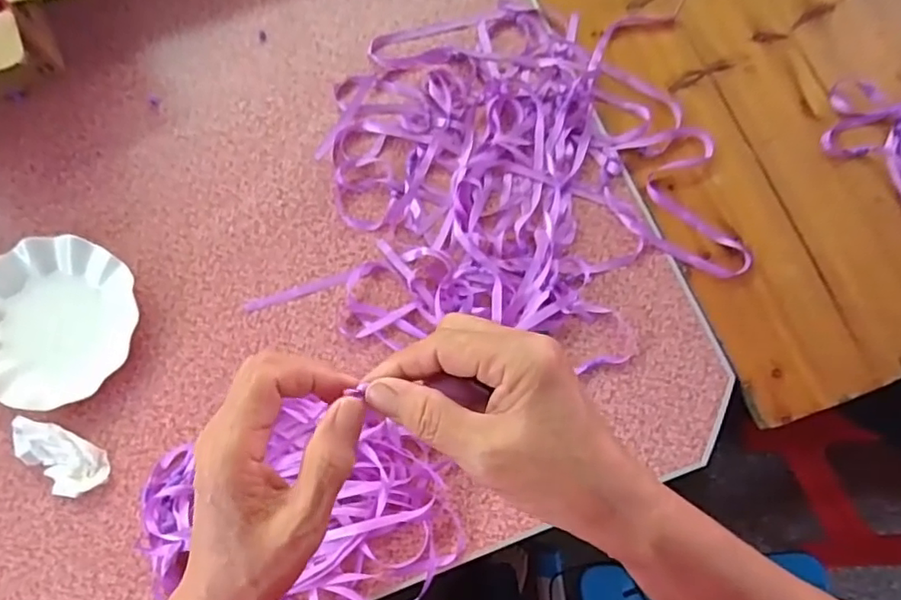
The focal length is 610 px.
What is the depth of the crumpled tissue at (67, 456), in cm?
62.0
